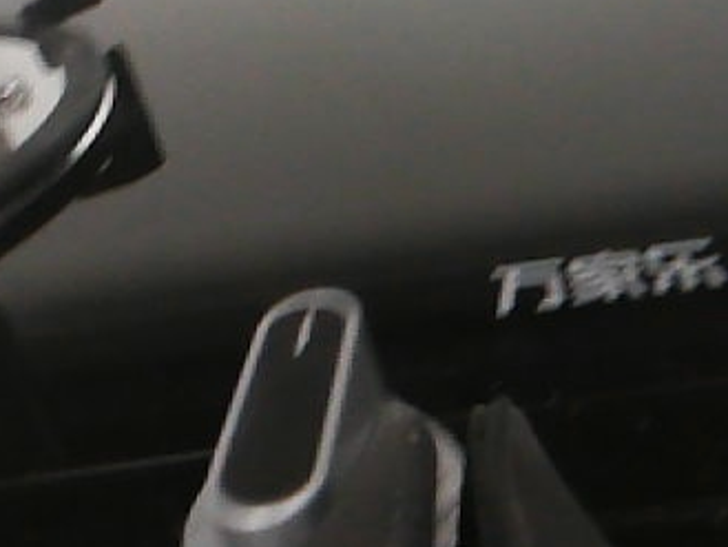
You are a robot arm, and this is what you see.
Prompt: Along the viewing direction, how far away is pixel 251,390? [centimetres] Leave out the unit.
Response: 15.9

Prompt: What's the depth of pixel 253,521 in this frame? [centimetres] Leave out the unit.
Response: 14.1

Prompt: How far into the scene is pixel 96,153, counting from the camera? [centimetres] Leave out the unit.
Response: 32.8

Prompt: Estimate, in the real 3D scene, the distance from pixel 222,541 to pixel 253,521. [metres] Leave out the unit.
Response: 0.007

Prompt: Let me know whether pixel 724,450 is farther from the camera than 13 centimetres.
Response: Yes

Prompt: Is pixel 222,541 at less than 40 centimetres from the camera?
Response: Yes

